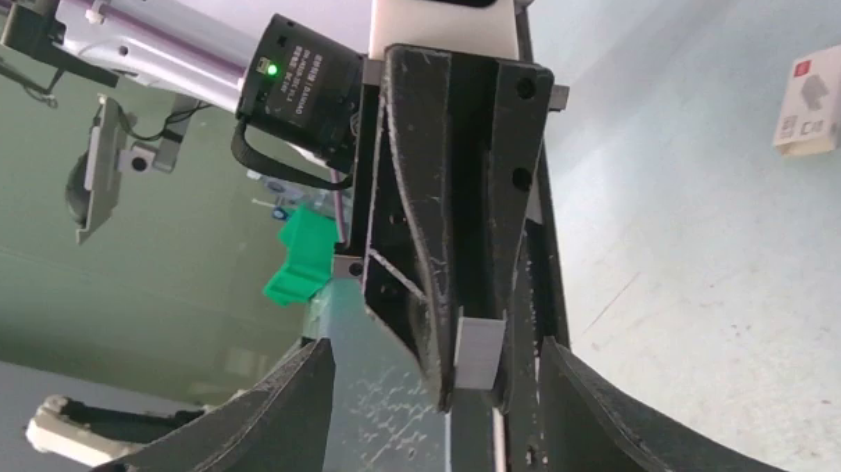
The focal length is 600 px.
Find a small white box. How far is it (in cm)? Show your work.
Location: (819, 75)
Opposite edges: (802, 154), (826, 49)
Size in pixels = sqrt((826 - 802)^2 + (154 - 49)^2) = 108 px
True size: about 5.8 cm
Depth = focal length * true size / size in pixels = 600 * 5.8 / 108 = 32.2 cm
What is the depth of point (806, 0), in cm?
36.2
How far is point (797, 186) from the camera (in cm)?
32.9
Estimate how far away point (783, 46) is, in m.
0.366
